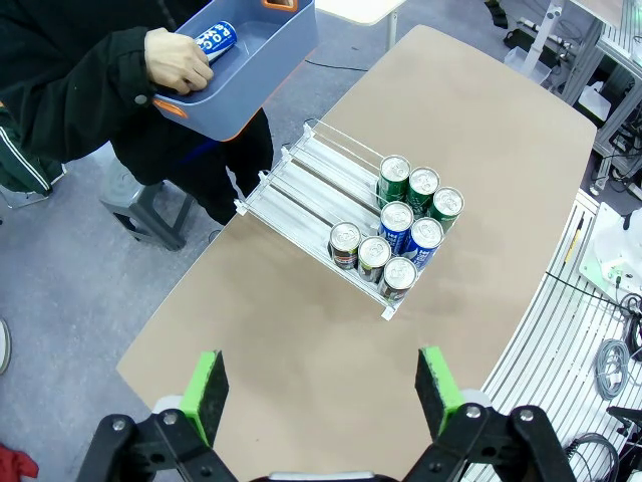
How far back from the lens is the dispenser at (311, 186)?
29.1 in
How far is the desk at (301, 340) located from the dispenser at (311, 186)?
12.2 in
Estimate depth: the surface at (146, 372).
25.3 in
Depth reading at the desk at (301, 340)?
25.4 in
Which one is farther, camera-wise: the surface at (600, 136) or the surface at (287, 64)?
the surface at (600, 136)
